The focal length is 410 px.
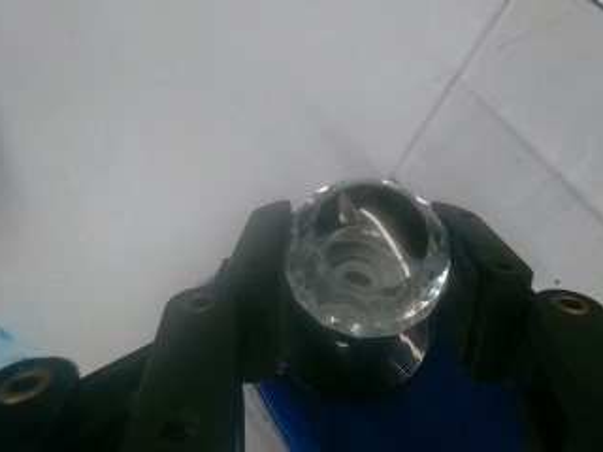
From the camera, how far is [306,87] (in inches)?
8.20

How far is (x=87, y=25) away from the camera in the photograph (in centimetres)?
23.2

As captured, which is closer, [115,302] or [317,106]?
[115,302]

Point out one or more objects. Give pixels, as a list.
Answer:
- faceted clear knob (366, 257)

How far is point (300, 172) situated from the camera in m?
0.185

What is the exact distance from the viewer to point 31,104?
0.207 metres

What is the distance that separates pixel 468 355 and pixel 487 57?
19.2cm

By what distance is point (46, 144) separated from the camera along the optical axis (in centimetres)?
19.6

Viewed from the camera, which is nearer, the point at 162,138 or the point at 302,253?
the point at 302,253

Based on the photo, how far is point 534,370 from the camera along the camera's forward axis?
0.066 m

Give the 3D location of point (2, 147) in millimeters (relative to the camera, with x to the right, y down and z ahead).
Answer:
(-137, -36, 195)

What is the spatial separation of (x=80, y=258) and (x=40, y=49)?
12.9cm

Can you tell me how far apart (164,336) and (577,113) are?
22.0cm

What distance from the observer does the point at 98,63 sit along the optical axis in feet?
0.718

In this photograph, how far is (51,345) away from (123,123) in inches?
4.08

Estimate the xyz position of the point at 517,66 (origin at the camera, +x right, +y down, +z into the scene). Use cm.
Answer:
(11.6, -8.6, 21.2)

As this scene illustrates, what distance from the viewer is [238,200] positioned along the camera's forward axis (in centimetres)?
18.0

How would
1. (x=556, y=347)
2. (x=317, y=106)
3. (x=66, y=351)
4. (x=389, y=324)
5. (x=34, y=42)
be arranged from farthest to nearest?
1. (x=34, y=42)
2. (x=317, y=106)
3. (x=66, y=351)
4. (x=389, y=324)
5. (x=556, y=347)
